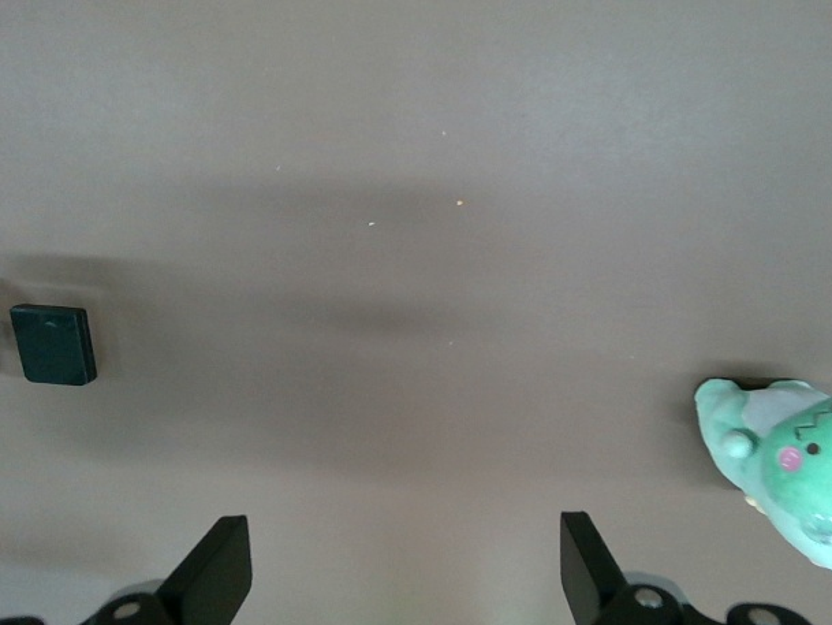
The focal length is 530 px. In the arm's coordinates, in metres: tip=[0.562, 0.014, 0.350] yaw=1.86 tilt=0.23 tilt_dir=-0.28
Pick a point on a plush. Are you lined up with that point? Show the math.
Plush: at (794, 445)
Spot straight below the gripper: (471, 279)
Error right in the image ≈ 0.238 m
Error up in the image ≈ -0.088 m
Image right, in the arm's axes = (cos(yaw), sin(yaw)) = (cos(1.86), sin(1.86)) = (-0.285, 0.958)
Image up, in the arm's axes = (-sin(yaw), cos(yaw)) = (-0.958, -0.285)
Move = error right × image right + error up × image up = 0.238 × (-0.285, 0.958) + (-0.088) × (-0.958, -0.285) = (0.016, 0.253) m
Target = tip + move = (0.562, 0.014) + (0.016, 0.253) = (0.578, 0.267) m
Distance to move = √(0.016² + 0.253²) = 0.254 m
Lined up (within 0.02 m)? 0.254 ≥ 0.02, so no
